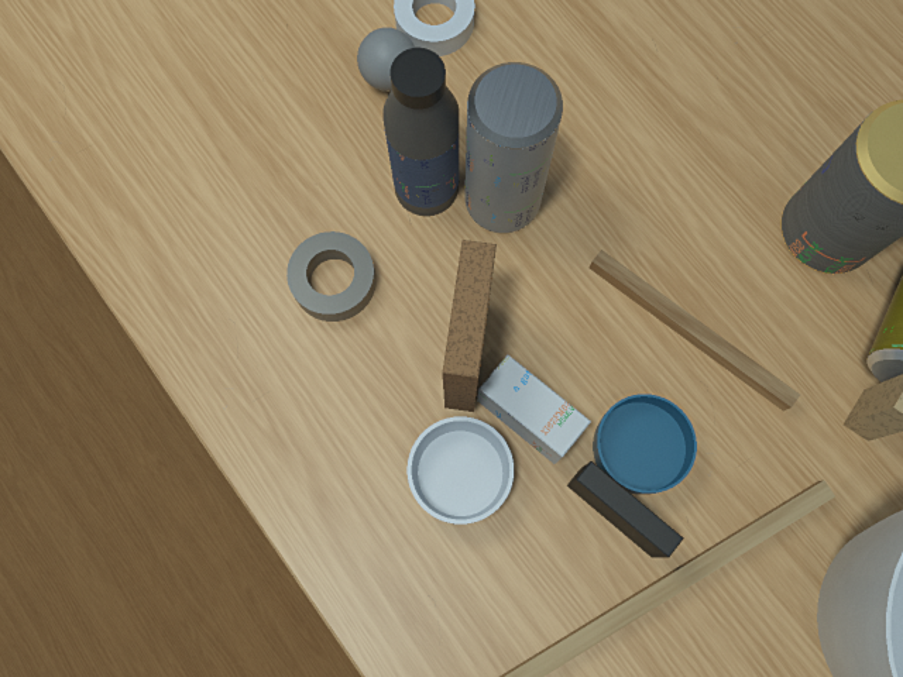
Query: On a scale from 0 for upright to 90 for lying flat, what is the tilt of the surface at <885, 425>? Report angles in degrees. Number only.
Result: 0
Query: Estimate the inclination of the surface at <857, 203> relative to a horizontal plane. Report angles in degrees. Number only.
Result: 90
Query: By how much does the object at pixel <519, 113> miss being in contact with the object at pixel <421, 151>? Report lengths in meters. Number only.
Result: 0.005
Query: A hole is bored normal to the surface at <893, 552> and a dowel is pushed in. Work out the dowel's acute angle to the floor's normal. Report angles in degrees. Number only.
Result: 87
